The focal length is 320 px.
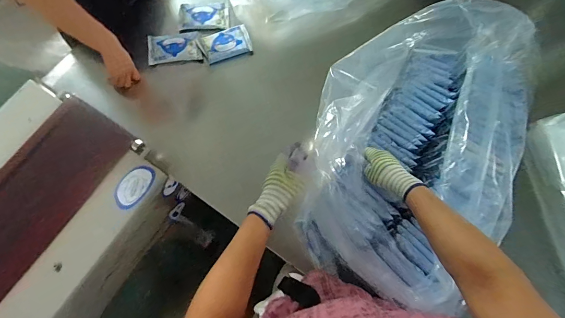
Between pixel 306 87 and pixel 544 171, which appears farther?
pixel 306 87

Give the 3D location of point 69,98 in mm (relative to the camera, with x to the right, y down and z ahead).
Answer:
(-498, -141, 742)

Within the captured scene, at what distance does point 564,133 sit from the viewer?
829 millimetres

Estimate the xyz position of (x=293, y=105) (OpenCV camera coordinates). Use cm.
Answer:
(4.4, -21.8, 129.8)

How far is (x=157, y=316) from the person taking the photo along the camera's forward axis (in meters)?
1.321

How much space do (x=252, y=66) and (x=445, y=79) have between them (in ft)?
2.348

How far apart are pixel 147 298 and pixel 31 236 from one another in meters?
0.743

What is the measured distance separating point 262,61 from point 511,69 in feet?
2.615

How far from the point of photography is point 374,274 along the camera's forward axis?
1.772 ft

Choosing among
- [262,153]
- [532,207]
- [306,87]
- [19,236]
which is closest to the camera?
[19,236]

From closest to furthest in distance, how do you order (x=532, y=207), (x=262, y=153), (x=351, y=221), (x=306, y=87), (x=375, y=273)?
1. (x=375, y=273)
2. (x=351, y=221)
3. (x=532, y=207)
4. (x=306, y=87)
5. (x=262, y=153)

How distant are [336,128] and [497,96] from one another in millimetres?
352

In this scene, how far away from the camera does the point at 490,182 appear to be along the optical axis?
62.7cm

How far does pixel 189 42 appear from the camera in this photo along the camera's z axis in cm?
86.5

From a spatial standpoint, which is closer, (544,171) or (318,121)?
(318,121)

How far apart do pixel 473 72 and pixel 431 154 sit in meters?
0.190

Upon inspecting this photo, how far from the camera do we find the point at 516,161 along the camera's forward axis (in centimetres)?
66.1

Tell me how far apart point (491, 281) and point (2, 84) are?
7.095ft

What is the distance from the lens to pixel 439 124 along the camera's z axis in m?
0.768

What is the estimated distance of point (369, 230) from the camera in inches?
23.97

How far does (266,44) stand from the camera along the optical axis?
1.170 metres

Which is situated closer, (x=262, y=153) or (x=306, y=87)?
(x=306, y=87)

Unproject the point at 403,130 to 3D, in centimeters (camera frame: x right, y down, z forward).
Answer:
(28.3, -6.7, 75.7)
